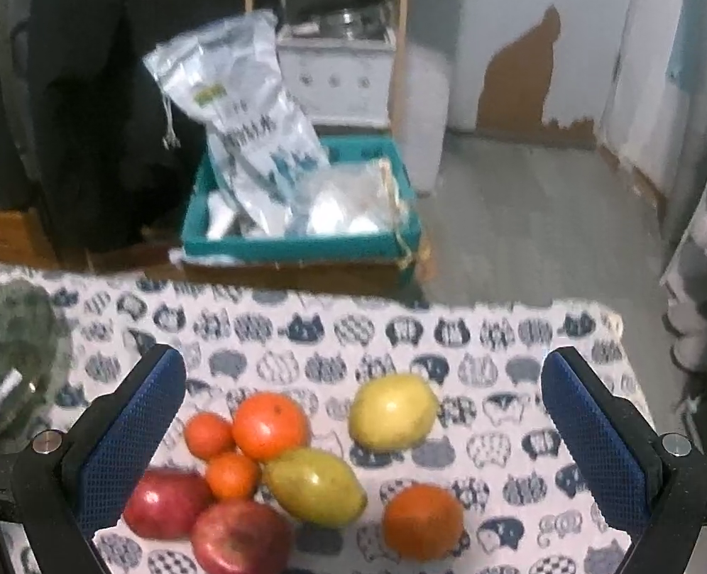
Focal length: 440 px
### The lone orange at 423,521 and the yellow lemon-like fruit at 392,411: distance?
9.7 centimetres

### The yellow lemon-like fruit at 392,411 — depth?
35.4 centimetres

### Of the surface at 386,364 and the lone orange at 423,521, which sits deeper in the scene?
the surface at 386,364

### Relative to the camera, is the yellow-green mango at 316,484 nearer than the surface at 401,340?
yep

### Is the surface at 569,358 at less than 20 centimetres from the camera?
yep

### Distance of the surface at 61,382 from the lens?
37.8 centimetres

